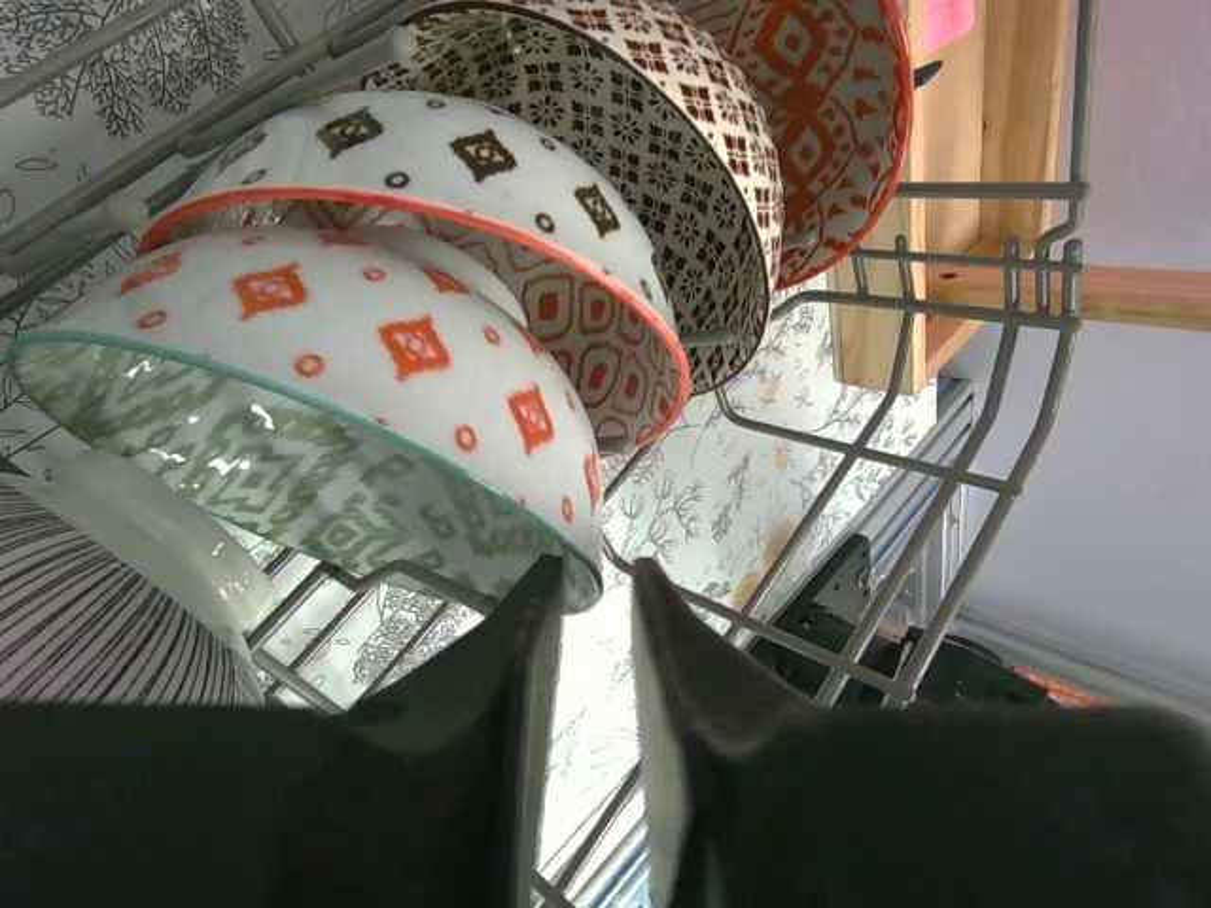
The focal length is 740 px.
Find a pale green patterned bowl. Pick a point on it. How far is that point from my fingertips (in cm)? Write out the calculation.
Where the fingertips would meet: pixel (591, 557), depth ≈ 14.9 cm
Pale green patterned bowl: pixel (316, 386), depth ≈ 10.1 cm
Forward = object depth - fingertip depth = 10.1 - 14.9 = -4.8 cm
Right of the fingertips ≈ -3.7 cm
Down from the fingertips ≈ -2.9 cm
Total distance = sqrt(forward^2 + right^2 + down^2) = sqrt((-4.8)^2 + (-3.7)^2 + (-2.9)^2) = 6.7 cm
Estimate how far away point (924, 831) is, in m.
0.035
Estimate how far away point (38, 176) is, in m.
0.172
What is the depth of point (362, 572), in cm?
20.3
